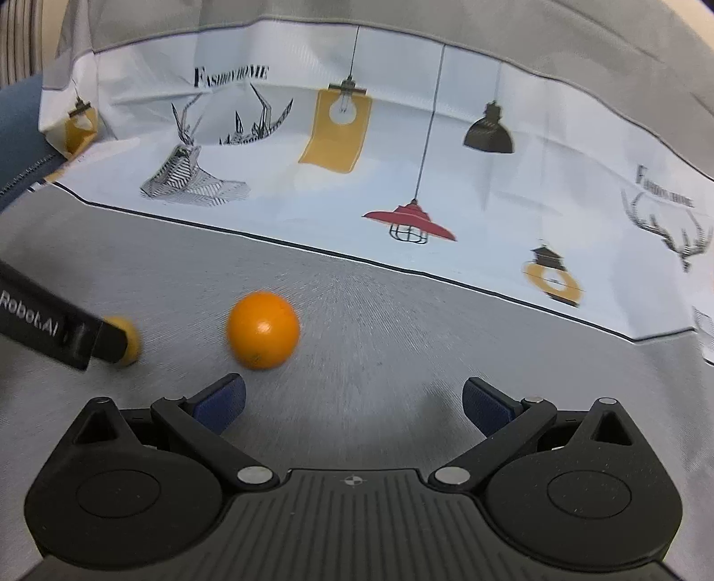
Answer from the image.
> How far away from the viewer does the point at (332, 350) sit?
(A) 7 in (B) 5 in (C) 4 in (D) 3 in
A
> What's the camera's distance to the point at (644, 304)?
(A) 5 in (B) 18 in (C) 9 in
C
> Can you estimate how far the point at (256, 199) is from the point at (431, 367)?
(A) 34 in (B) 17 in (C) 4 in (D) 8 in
D
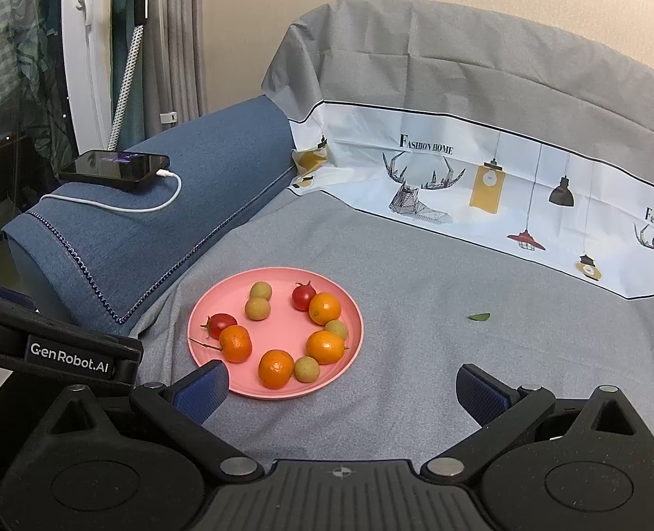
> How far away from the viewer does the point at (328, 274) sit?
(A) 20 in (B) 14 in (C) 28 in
A
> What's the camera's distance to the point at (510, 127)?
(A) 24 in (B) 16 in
A
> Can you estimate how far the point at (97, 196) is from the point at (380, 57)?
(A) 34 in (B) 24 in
B
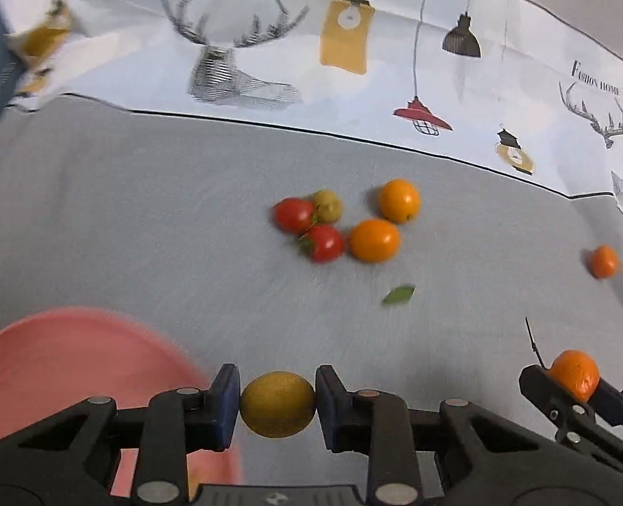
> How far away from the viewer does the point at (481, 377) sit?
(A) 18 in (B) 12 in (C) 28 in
B
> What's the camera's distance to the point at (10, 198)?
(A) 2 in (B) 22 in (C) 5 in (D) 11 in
D
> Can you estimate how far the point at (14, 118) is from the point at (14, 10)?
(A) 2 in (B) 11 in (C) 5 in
C
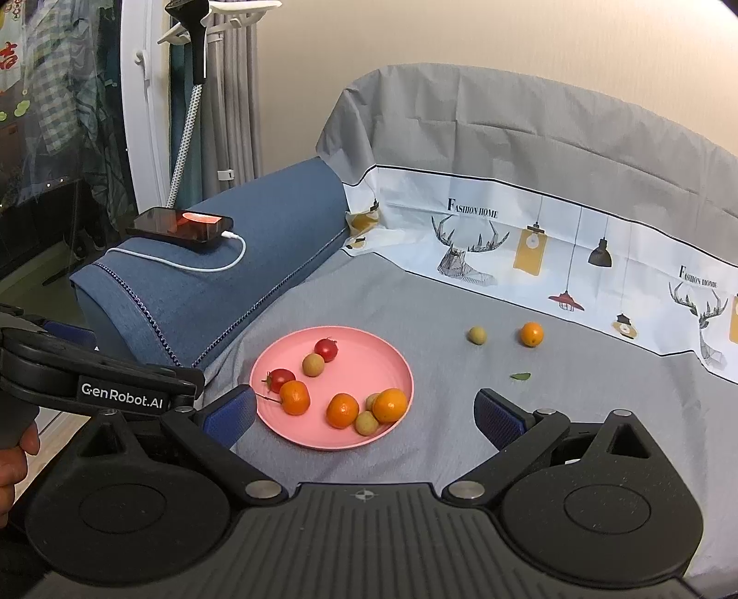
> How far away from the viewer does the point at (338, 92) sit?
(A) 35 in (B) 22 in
A
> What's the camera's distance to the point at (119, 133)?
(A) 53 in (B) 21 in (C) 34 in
A
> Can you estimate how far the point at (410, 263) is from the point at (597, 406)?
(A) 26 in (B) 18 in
B
